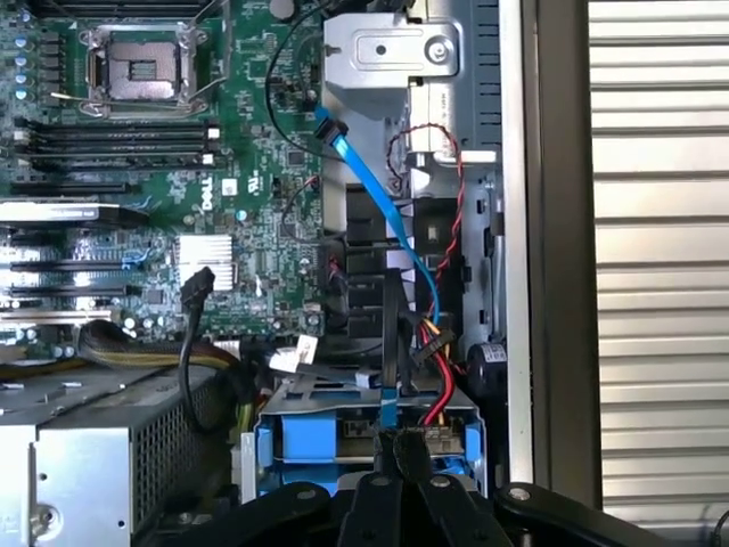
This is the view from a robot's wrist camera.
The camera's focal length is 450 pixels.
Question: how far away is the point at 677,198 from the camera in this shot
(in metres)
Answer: 0.393 m

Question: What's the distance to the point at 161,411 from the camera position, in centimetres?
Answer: 24.7 cm

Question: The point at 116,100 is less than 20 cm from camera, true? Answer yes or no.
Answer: no

